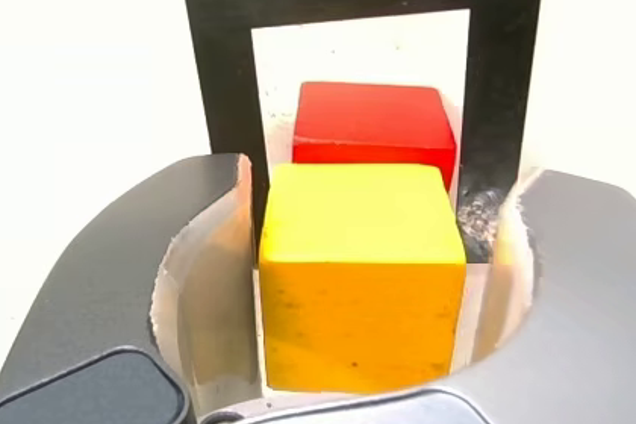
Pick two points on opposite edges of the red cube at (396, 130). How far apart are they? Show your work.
Physical size ≈ 4.1 cm
Edges: (297, 113), (455, 141)
Size in the image = √((455 - 297)² + (141 - 113)²) = 160 px
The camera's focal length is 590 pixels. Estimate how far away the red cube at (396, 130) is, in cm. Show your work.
Depth = focal length × physical size / size in the image = 590 × 4.1 / 160 = 15.1 cm
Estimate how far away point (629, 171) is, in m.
0.181
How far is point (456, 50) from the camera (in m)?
0.168
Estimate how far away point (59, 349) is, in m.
0.075
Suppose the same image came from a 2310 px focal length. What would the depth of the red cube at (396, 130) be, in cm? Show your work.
Depth = focal length × physical size / size in the image = 2310 × 4.1 / 160 = 59.2 cm
